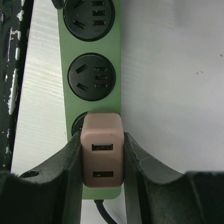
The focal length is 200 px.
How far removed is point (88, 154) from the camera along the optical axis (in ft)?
0.39

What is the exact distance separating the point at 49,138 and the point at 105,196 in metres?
0.08

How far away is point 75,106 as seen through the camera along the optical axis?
0.16m

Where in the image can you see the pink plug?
[102,149]

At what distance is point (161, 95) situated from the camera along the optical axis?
19.1 cm

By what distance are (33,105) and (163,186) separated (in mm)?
182

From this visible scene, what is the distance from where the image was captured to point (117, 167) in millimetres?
122

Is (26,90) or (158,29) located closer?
(158,29)

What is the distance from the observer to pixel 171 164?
8.18 inches

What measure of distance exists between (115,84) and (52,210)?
0.370 feet

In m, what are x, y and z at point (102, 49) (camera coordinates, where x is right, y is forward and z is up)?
(-0.007, 0.148, 0.046)

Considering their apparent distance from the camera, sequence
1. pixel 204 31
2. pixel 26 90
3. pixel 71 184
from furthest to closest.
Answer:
pixel 26 90, pixel 204 31, pixel 71 184

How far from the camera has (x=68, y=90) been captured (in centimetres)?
15.6

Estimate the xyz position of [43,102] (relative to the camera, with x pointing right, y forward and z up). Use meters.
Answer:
(-0.069, 0.199, 0.010)

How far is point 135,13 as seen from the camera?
0.571 ft

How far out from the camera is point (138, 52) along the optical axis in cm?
18.2

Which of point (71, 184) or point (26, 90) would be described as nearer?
point (71, 184)

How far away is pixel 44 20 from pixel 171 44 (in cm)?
11.6

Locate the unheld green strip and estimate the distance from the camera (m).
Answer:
[90, 49], 0.148 m
